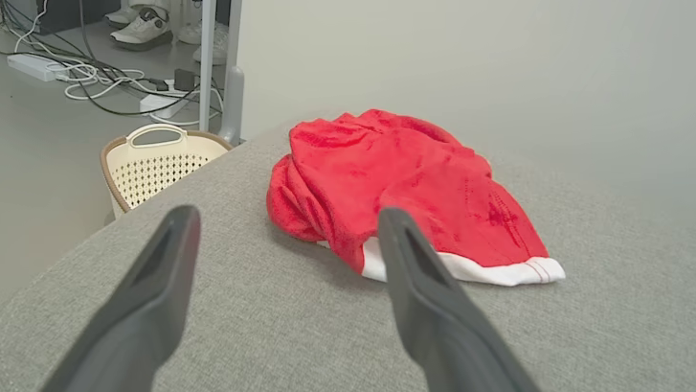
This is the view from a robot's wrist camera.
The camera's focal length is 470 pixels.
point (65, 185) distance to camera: 971 mm
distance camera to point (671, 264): 378 mm
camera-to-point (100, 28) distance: 1944 mm
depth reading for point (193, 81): 1428 mm
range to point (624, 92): 741 mm
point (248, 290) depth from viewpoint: 284 mm
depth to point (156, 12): 1884 mm
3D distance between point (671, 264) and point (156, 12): 2007 mm
